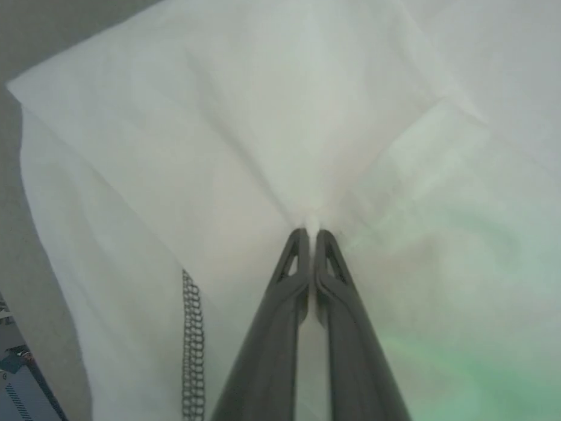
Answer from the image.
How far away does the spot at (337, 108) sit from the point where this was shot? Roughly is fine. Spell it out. eleven centimetres
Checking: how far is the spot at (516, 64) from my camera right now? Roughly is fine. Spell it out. eleven centimetres
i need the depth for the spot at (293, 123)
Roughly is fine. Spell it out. eleven centimetres
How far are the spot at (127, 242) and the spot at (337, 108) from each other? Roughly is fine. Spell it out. ten centimetres
